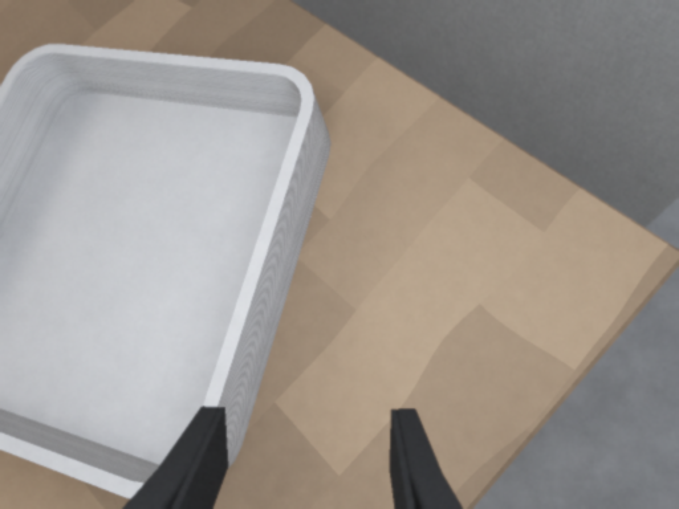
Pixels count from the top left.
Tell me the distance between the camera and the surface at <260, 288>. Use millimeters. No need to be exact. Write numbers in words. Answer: One hundred ninety-four millimetres
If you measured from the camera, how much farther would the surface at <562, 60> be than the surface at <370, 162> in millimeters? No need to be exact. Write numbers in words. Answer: Three hundred twenty-three millimetres
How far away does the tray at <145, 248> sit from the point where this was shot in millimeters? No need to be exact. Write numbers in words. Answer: Two hundred forty-five millimetres
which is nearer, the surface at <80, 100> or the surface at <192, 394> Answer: The surface at <192, 394>
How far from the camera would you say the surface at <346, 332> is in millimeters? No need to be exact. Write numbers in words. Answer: Two hundred fourteen millimetres
